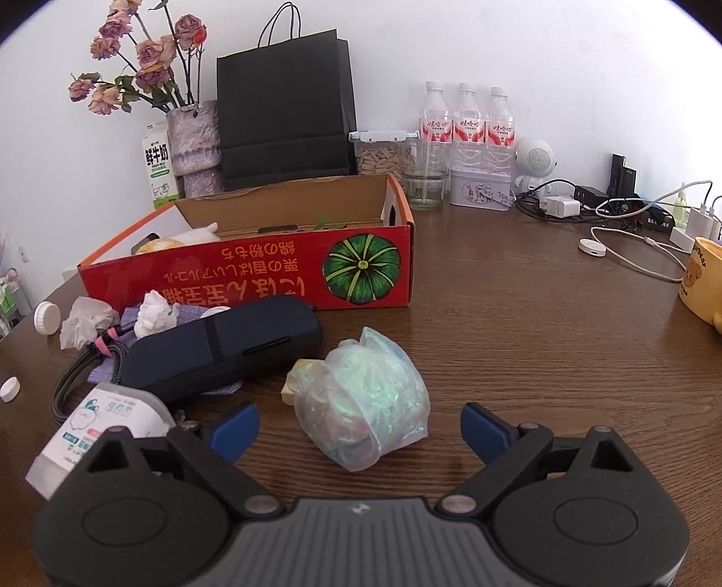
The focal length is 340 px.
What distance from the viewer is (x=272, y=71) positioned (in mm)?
455

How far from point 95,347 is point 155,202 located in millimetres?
577

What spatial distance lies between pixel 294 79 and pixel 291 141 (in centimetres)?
12.0

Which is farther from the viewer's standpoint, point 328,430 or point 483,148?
point 483,148

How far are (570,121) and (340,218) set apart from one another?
53.6cm

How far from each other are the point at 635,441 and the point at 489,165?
555mm

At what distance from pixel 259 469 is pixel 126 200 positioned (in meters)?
0.970

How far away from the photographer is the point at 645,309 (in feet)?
0.834

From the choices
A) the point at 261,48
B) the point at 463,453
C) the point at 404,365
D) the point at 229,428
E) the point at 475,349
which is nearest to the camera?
the point at 229,428

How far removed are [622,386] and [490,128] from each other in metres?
0.527

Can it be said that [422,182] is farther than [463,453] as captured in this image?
Yes

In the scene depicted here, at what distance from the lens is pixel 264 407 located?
193mm

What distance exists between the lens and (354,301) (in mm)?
271

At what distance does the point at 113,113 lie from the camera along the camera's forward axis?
23.23 inches

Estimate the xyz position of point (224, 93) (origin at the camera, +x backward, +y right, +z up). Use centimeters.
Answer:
(-48.4, -26.2, 44.2)

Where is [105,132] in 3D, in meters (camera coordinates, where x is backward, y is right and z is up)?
(-0.625, -0.739, 0.556)

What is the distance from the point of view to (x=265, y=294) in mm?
265

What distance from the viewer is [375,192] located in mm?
429

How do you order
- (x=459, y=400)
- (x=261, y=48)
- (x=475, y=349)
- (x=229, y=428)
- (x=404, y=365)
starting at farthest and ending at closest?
(x=261, y=48) → (x=475, y=349) → (x=459, y=400) → (x=404, y=365) → (x=229, y=428)

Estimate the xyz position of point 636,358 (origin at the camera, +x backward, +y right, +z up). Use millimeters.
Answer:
(-201, 219, -26)

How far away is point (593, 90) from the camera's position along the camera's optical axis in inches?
17.30

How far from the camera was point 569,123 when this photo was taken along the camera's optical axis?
499 mm

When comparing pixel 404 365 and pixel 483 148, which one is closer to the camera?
pixel 404 365
